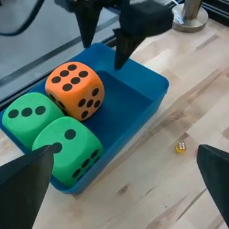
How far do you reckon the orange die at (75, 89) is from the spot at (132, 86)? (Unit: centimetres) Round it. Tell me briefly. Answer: The distance of the orange die at (75, 89) from the spot at (132, 86) is about 14 cm.
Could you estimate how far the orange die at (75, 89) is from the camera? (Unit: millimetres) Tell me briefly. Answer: Measured from the camera, the orange die at (75, 89) is 336 mm away.
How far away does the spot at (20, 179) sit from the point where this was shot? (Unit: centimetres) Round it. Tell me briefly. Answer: The z-distance from the camera to the spot at (20, 179) is 7 cm.
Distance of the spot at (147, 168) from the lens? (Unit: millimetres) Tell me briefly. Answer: The depth of the spot at (147, 168) is 346 mm.
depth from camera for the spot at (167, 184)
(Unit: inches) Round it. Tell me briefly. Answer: Seen from the camera, the spot at (167, 184) lies at a depth of 13 in.
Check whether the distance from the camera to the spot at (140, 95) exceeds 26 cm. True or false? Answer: true
